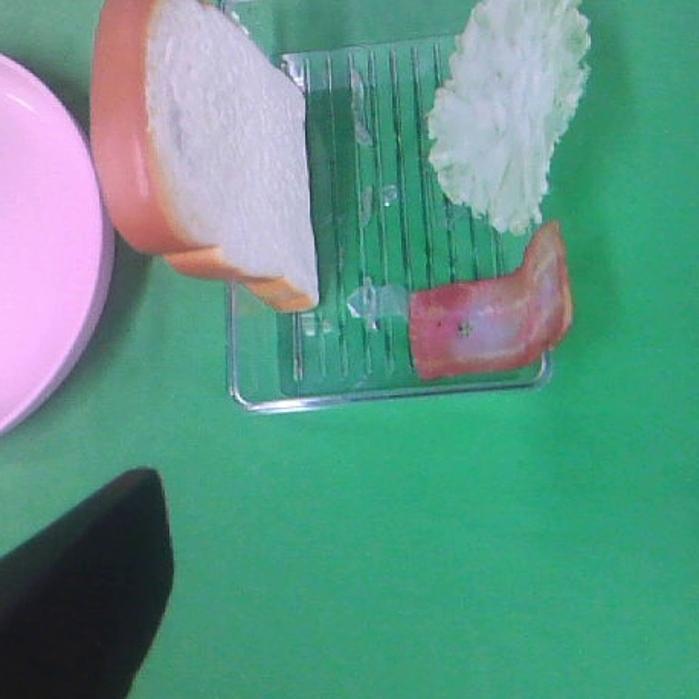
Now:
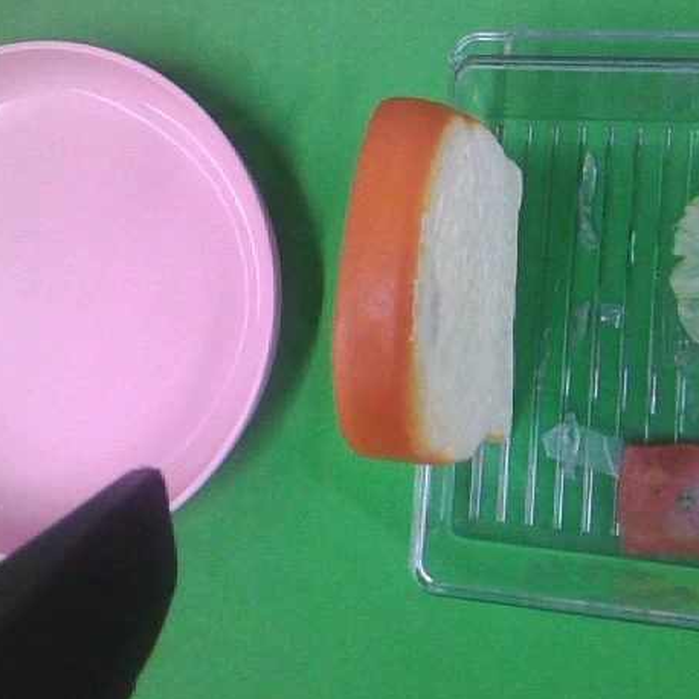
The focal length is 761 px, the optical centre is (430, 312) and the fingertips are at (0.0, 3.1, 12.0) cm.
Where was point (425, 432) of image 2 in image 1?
[181, 217]
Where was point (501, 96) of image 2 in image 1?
[277, 35]
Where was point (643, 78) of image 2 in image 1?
out of view
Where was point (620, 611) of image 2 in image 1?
[415, 390]
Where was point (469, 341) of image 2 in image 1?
[230, 173]
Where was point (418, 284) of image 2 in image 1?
[150, 90]
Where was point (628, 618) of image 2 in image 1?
[421, 393]
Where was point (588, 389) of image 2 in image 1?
[380, 258]
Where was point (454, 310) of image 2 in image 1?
[202, 135]
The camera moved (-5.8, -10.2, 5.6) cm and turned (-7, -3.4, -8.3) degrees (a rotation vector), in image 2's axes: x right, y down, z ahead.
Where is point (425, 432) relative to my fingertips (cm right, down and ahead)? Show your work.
Same point in image 1: (181, 217)
Lens distortion: small
Without the rotation = (181, 217) rotated by (7, 3.4, 8.3) degrees = (247, 91)
Parallax in y = 91 - 432 = -341 px
Pixels from centre = 91 - 312 = -221 px
Depth = (focal length · move down - pixels from centre · move ahead) / parallax = (761 · (-10.2) - (-221) · 5.6) / (-341) = (-7762.2 - (-1237.6)) / (-341) = -6524.6 / (-341) = 19.1 cm
Right of the camera = (x - centre x) · depth / focal length = (425 - 430) · 19.1 / 761 = -0.1 cm
Down from the camera = (y - centre y) · depth / focal length = (432 - 312) · 19.1 / 761 = 3.0 cm
From the fingertips = (right, down, depth) - fingertips = (-0.1, 3.0, 19.1) - (0.0, 3.1, 12.0) = (-0.1, -0.1, 7.1) cm
Between the fingers? no
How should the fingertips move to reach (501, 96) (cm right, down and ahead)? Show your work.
Same point in image 1: (277, 35)
Lens distortion: small
Without the rotation = (277, 35) rotated by (7, 3.4, 8.3) degrees = (366, -90)
Parallax in y = -90 - 96 = -186 px
Pixels from centre = -90 - 312 = -402 px
Depth = (focal length · move down - pixels from centre · move ahead) / parallax = (761 · (-10.2) - (-402) · 5.6) / (-186) = (-7762.2 - (-2251.2)) / (-186) = -5511 / (-186) = 29.6 cm
Right of the camera = (x - centre x) · depth / focal length = (501 - 430) · 29.6 / 761 = 2.8 cm
Down from the camera = (y - centre y) · depth / focal length = (96 - 312) · 29.6 / 761 = -8.4 cm
From the fingertips = (right, down, depth) - fingertips = (2.8, -8.4, 29.6) - (0.0, 3.1, 12.0) = (2.8, -11.5, 17.6) cm
Between the fingers? no
